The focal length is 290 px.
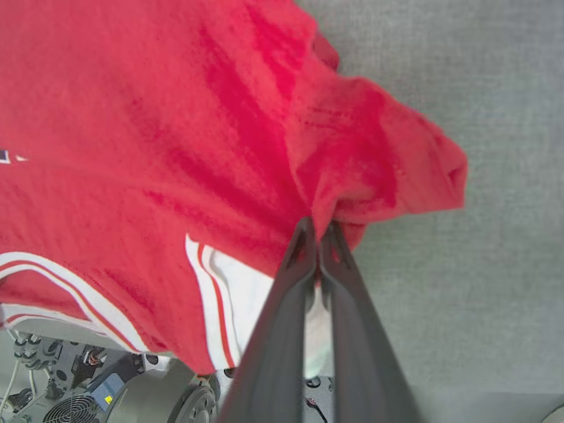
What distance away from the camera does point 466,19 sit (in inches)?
4.24

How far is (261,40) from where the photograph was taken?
0.12 metres

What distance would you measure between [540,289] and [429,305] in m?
0.06

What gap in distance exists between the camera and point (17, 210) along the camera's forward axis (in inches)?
7.55

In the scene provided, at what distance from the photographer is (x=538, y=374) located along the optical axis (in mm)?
141

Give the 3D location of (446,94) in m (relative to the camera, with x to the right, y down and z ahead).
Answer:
(0.071, -0.051, 0.116)

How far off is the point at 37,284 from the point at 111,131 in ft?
0.45

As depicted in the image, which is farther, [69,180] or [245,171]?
[69,180]

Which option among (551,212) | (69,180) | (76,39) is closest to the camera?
(551,212)

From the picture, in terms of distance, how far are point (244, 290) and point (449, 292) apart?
0.11m

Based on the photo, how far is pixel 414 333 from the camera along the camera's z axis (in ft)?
0.50

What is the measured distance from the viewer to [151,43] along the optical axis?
13.2 centimetres

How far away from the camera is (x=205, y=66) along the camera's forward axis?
127mm

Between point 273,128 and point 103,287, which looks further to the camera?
point 103,287

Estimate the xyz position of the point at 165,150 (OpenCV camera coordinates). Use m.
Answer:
(-0.057, -0.030, 0.147)

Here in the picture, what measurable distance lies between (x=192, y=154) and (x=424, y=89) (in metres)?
0.11

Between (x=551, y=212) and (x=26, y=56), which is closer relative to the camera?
(x=551, y=212)

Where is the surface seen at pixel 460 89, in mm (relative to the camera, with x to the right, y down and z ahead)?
(77, -53, 114)

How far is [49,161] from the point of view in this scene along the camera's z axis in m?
0.17

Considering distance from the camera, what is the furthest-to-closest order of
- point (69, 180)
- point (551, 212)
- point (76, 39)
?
point (69, 180), point (76, 39), point (551, 212)

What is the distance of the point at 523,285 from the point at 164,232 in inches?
7.49

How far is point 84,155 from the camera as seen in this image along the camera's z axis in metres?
0.16

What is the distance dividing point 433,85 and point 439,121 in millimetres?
16
